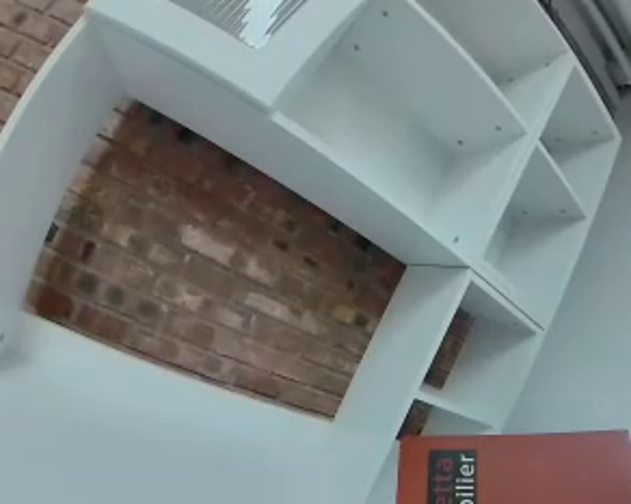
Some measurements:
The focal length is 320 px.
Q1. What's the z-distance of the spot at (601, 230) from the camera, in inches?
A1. ~36.5 in

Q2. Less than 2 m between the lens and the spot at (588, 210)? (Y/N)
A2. Y

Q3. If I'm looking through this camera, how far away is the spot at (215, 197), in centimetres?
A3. ~74.9 cm

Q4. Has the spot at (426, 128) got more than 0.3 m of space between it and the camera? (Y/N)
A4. Y

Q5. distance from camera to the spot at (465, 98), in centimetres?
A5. ~63.9 cm

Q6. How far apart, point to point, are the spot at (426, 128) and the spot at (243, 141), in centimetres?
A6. ~44.1 cm

